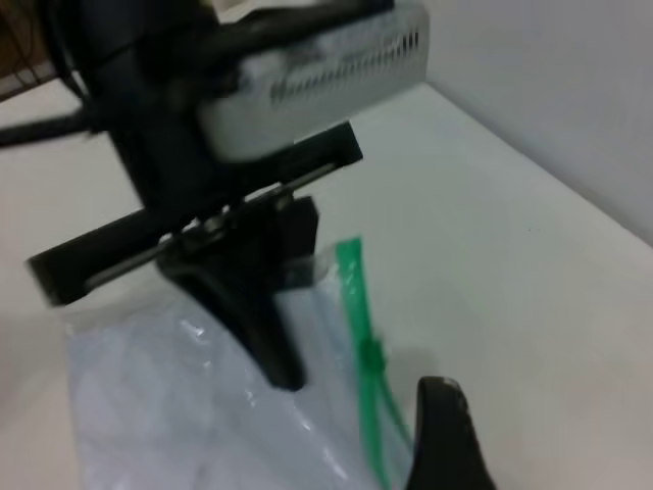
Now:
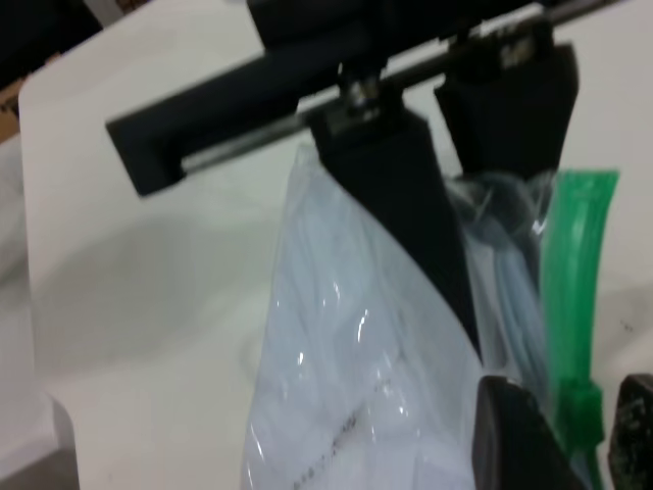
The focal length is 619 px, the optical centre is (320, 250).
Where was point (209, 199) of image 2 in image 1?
[24, 332]
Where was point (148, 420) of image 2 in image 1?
out of view
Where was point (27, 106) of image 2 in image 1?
out of view
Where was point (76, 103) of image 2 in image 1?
out of view
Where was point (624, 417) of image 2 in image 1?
on the gripper
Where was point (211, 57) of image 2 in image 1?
[25, 185]
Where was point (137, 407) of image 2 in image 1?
out of view
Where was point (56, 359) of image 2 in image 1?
out of view
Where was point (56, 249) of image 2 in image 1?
out of view
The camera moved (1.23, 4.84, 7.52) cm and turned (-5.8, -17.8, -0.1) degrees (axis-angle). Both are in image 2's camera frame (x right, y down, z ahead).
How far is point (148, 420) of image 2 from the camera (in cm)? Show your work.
Match in image 1: out of view, so can't triangulate
Estimated depth ≈ 37.4 cm
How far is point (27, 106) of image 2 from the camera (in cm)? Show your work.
Match in image 1: out of view, so can't triangulate
Estimated depth ≈ 63.6 cm
